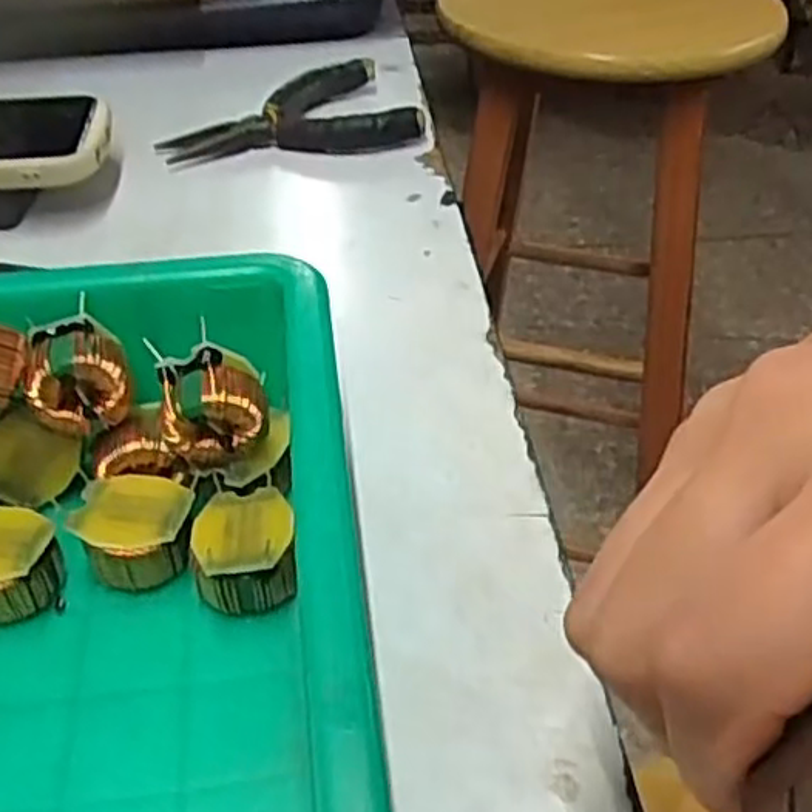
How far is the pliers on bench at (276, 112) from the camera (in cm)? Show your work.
Edge pixels: (154, 145), (425, 129)
Real span ≈ 14.1 cm
Span in pixels = √((425 − 154)² + (145 − 129)²) = 271 px
Focal length ≈ 960 px
Depth = focal length × real span ÷ span in pixels = 960 × 14.1 ÷ 271 = 49.9 cm
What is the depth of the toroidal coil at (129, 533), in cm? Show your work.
Edge pixels: (65, 525), (187, 525)
Real span ≈ 3.3 cm
Span in pixels = 187 − 65 = 122 px
Depth = focal length × real span ÷ span in pixels = 960 × 3.3 ÷ 122 = 26.0 cm
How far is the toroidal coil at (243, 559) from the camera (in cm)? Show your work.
Edge pixels: (259, 487), (259, 614)
Real span ≈ 3.3 cm
Span in pixels = 614 − 487 = 127 px
Depth = focal length × real span ÷ span in pixels = 960 × 3.3 ÷ 127 = 24.9 cm
